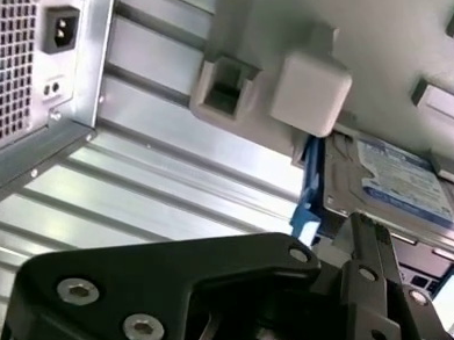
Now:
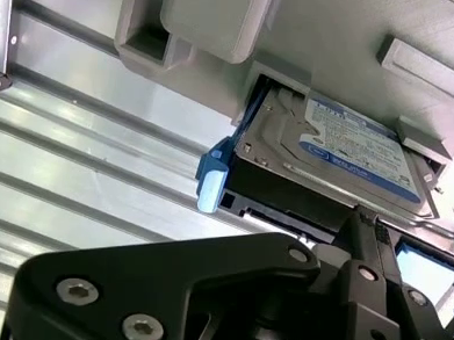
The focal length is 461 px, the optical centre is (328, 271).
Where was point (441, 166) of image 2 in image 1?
out of view
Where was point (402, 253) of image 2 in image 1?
[453, 277]
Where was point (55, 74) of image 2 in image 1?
[134, 125]
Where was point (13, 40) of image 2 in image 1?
[100, 99]
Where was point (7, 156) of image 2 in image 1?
[90, 194]
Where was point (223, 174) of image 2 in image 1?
[317, 224]
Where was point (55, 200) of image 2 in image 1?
[129, 230]
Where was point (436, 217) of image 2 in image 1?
out of view
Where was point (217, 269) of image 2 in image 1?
on the gripper
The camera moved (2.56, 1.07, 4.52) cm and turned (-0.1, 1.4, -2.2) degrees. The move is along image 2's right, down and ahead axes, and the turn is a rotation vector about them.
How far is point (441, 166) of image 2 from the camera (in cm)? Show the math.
Match in image 1: out of view, so can't triangulate
Estimated depth ≈ 27.2 cm
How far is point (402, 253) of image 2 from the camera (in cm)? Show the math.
Match in image 1: (453, 277)
Lens distortion: small
Without the rotation = (453, 277) rotated by (0.1, -1.4, 2.2) degrees = (441, 281)
Shift in x = 441 - 402 = 39 px
Pixels from centre = 441 - 328 = 113 px
Depth = (focal length · move right - pixels from centre · move ahead) / shift = (461 · 2.56 - 113 · 4.52) / 39 = (1180.16 - 510.76) / 39 = 669.4 / 39 = 17.2 cm
